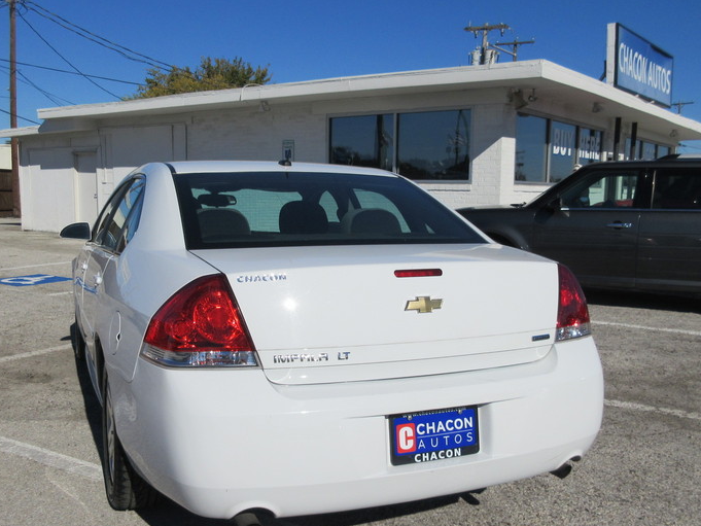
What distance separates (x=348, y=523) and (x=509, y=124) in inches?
397

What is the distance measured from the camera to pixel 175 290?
2.46m

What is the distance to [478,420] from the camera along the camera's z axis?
8.33ft

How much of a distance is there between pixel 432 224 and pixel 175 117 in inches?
570

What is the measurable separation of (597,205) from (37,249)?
12.1 meters

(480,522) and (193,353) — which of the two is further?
(480,522)

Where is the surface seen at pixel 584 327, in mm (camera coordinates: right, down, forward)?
(960, 267, 2933)

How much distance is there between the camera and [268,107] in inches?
590

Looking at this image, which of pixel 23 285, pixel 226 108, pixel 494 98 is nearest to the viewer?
pixel 23 285

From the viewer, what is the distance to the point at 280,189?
3475 mm

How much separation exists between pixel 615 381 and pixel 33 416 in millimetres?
4014

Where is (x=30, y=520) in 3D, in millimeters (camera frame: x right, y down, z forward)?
(-1370, 1101, 2988)

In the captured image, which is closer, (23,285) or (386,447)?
(386,447)

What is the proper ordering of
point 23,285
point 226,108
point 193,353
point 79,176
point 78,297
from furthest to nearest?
point 79,176 → point 226,108 → point 23,285 → point 78,297 → point 193,353

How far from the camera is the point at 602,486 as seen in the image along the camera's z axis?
342 cm

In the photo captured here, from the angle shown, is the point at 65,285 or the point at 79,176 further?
the point at 79,176

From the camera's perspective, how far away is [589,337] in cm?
297

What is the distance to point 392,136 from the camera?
13388 millimetres

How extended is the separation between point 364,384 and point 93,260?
7.90 ft

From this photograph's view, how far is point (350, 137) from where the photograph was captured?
14.0 metres

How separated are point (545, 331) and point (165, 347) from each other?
1.44m

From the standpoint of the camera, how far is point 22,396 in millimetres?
4749

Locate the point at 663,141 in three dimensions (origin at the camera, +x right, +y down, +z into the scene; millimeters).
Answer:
(9097, -3525, 20969)
